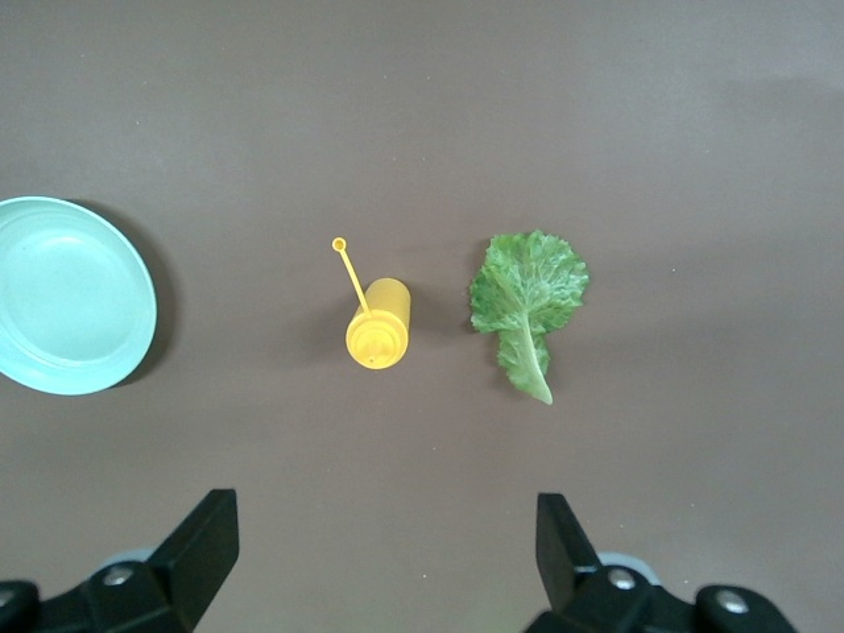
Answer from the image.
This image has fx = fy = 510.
[request] A tool is carried from the lettuce straight over to the yellow squeeze bottle at [376, 335]. Does it head left or right in the picture?
[reply] left
[request] Making a two-panel strip of the yellow squeeze bottle at [376, 335] and the lettuce arranged as they are in the photo, which panel goes on the right, the yellow squeeze bottle at [376, 335] or the lettuce?
[reply] the lettuce
